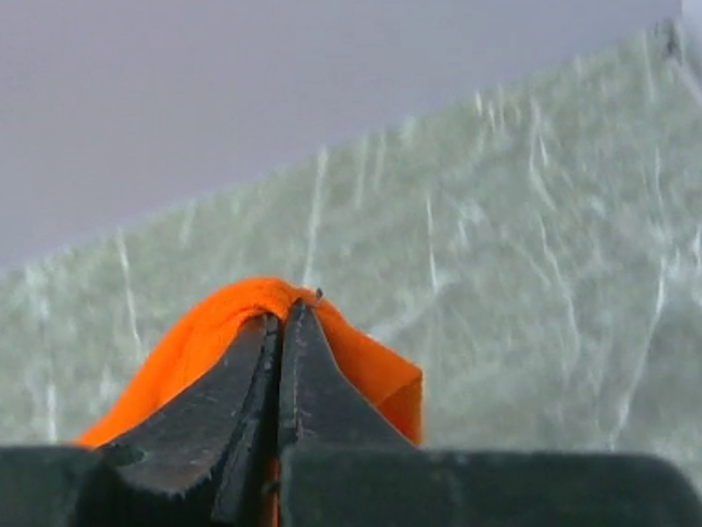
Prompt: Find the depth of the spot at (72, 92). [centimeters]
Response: 64.5 cm.

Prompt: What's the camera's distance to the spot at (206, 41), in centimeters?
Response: 62.6 cm.

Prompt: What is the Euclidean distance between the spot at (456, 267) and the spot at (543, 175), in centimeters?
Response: 11.4 cm.

